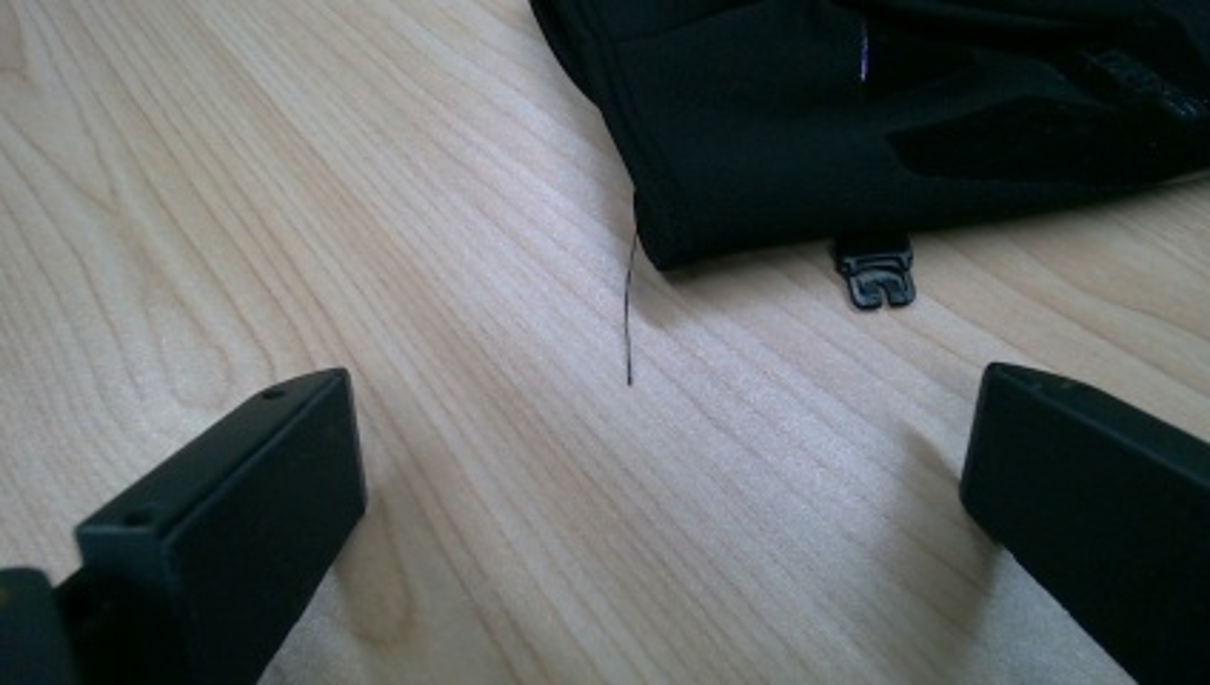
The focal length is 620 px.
Judging by the image, which way, down or up, should the small black clip go to reach the black cloth at (x=817, y=121)?
Answer:
Up
To be centred horizontally in the shot, must the small black clip move to the right or to the left?
Answer:
Left
Should the black cloth at (x=817, y=121) be slid right or left to be centred horizontally, assuming the camera doesn't move?
Answer:
Left
